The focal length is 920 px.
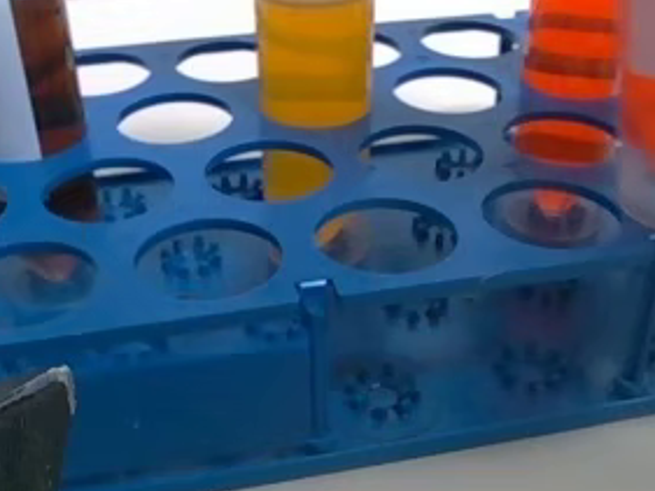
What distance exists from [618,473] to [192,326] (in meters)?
0.094

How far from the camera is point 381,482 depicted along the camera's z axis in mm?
190

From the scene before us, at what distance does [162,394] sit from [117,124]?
8.6cm

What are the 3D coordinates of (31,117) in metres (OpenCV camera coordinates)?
(-0.068, -0.029, 0.215)

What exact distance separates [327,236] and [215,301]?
0.037m

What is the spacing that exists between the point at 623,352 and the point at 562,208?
3.8 cm

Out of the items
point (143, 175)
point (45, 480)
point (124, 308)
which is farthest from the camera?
point (143, 175)

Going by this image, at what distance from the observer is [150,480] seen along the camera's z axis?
0.186m

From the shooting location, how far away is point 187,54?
27.5 cm

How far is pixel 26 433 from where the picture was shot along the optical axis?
8.6 centimetres

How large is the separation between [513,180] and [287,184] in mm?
52

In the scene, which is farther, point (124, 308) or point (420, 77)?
point (420, 77)

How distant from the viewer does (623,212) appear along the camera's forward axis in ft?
0.651

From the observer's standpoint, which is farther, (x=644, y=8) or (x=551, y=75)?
(x=551, y=75)

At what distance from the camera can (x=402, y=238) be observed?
0.661 feet

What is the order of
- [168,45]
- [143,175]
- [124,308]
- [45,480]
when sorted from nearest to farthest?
[45,480], [124,308], [143,175], [168,45]

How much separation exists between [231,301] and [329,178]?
5.2cm

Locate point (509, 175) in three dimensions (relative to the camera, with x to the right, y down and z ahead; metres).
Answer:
(0.041, -0.015, 0.212)

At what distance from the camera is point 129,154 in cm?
22.2

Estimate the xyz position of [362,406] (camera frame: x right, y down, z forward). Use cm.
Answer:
(0.8, 3.6, 20.4)

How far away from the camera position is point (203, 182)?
21.1 centimetres

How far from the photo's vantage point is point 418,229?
201 millimetres

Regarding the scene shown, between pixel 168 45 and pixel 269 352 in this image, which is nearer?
pixel 269 352
